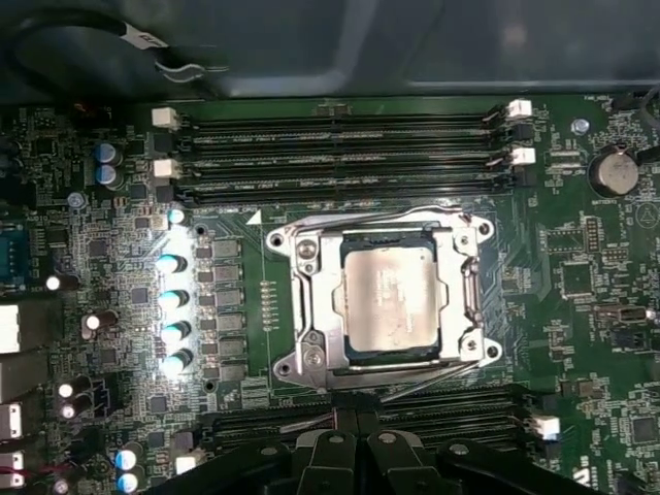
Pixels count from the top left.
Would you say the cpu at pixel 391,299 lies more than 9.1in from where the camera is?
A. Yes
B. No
B
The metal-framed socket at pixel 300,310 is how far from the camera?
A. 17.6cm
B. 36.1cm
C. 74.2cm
A
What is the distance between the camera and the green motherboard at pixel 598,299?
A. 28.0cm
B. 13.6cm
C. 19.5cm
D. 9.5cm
C
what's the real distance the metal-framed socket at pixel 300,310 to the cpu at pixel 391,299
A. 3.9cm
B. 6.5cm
A
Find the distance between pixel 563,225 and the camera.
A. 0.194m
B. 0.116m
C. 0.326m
A
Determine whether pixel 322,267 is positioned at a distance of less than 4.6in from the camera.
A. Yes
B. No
B
